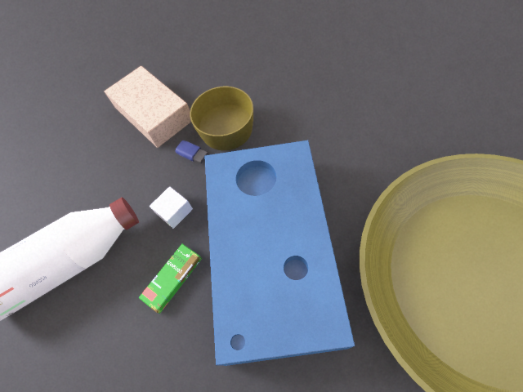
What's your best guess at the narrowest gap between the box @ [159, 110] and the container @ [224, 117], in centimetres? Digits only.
1.0
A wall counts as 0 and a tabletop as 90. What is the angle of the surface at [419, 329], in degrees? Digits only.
90
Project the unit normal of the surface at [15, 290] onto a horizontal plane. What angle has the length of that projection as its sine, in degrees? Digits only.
55
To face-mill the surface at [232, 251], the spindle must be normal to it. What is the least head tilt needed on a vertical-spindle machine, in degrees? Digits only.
0
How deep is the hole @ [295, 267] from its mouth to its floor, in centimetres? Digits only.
1.2
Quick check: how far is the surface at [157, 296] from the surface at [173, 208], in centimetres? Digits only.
8.5
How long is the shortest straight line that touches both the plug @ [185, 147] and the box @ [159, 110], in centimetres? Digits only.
2.0
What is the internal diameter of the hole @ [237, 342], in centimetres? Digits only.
1.1
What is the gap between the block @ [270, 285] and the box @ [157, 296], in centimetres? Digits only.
1.7
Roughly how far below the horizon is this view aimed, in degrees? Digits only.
63
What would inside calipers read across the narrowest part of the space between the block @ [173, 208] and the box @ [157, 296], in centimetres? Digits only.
2.4
